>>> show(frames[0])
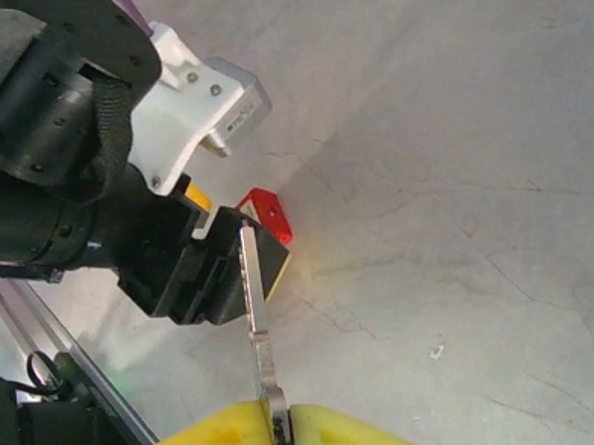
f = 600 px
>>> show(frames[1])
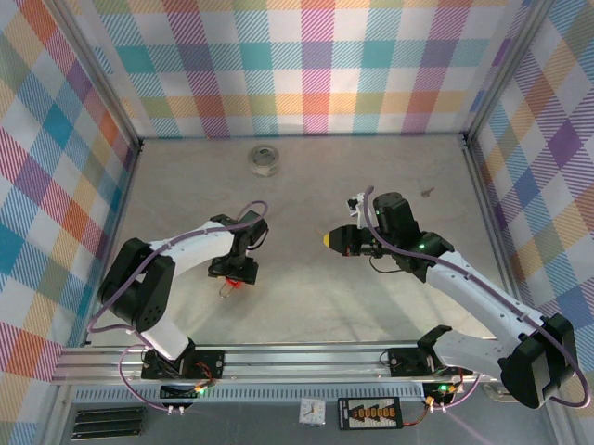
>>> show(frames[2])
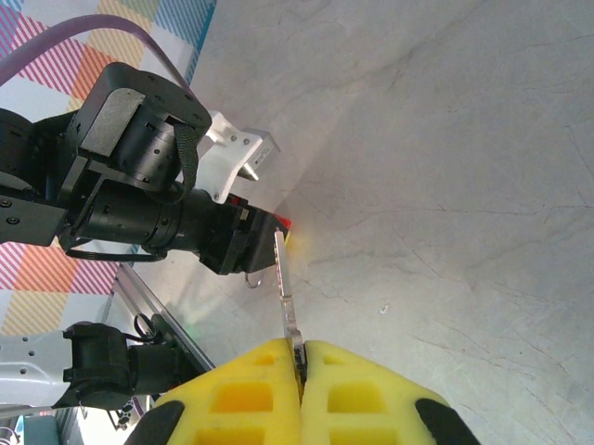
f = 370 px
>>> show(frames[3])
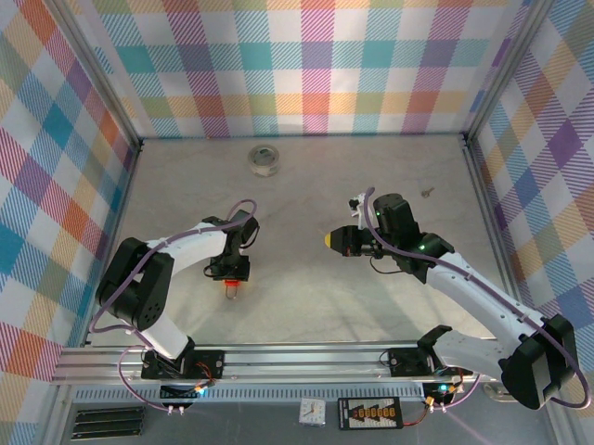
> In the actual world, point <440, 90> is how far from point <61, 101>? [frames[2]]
around 58.8 cm
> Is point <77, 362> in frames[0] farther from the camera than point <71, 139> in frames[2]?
yes
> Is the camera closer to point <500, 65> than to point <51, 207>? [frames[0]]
no
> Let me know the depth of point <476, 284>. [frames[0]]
around 29.1 cm
